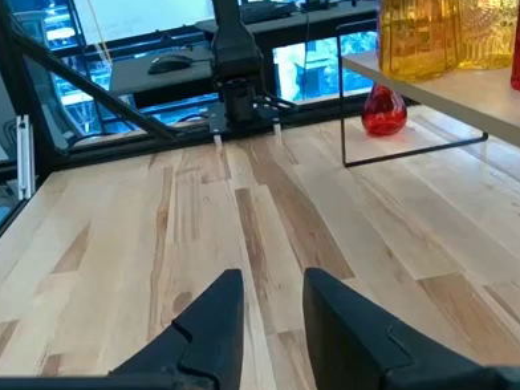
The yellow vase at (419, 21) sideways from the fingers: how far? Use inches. right 5.5 inches
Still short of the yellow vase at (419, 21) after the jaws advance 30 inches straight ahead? no
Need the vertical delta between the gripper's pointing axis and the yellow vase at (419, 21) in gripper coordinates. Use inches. up 3.1 inches
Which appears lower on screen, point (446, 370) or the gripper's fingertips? point (446, 370)
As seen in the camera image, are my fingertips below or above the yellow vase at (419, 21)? below
